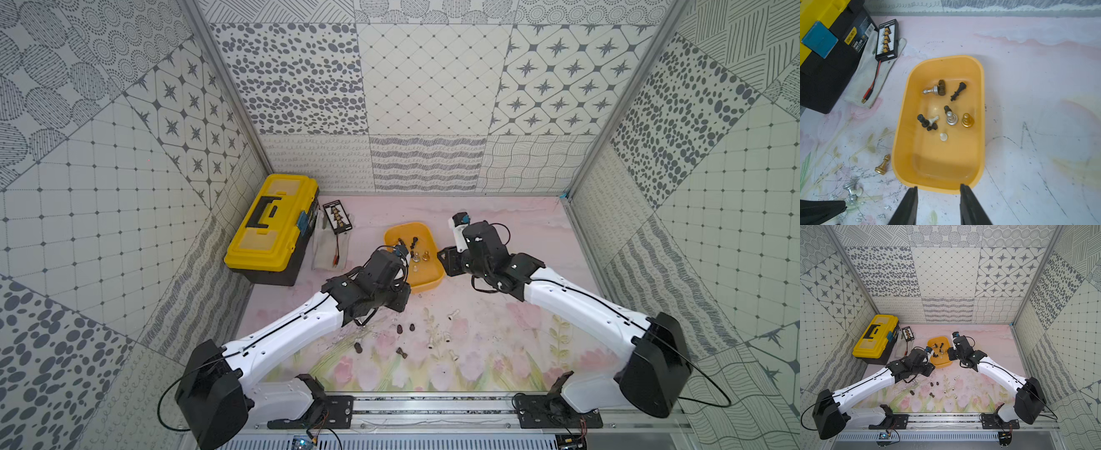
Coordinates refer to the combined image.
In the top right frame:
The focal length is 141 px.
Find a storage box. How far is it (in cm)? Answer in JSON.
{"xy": [905, 112], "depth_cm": 29.7}
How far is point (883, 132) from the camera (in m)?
0.363
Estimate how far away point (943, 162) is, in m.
0.290
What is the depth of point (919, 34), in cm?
45.7
